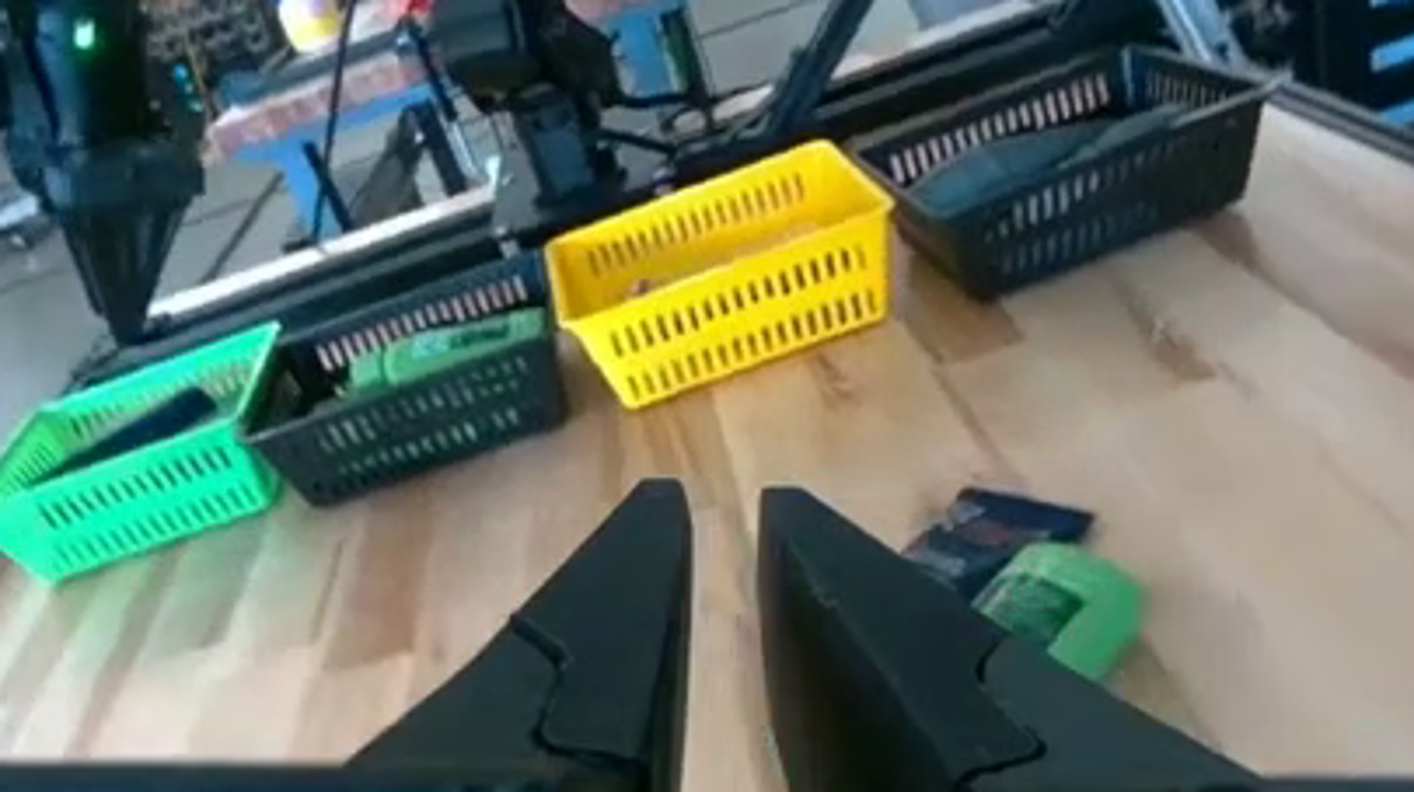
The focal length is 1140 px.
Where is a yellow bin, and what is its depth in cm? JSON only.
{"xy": [734, 273], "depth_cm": 48.8}
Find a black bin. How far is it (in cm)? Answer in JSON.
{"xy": [1091, 207], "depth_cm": 48.6}
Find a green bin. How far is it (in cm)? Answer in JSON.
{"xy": [183, 486], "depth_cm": 54.1}
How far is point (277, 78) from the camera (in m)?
1.86
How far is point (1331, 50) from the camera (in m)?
0.72
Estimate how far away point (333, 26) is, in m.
2.08
